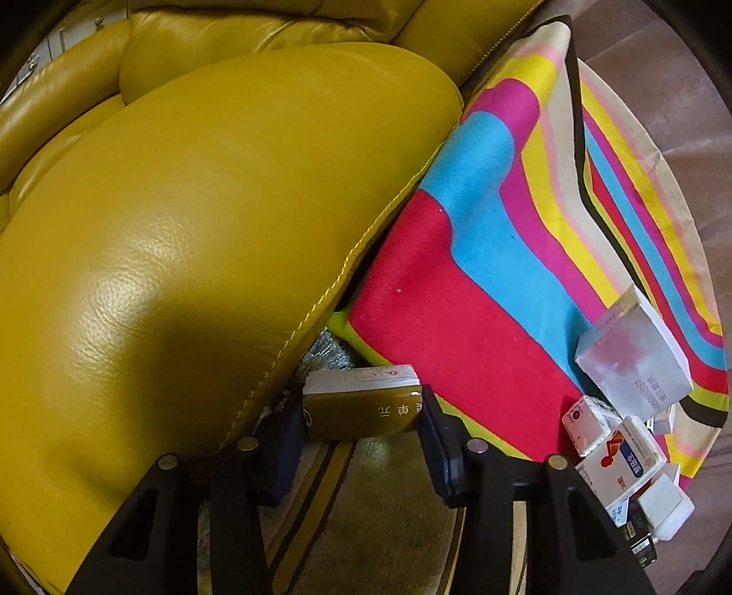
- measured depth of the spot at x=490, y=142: 15.1 cm
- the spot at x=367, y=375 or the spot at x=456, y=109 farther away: the spot at x=456, y=109
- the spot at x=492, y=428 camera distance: 14.2 cm
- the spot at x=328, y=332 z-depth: 13.8 cm
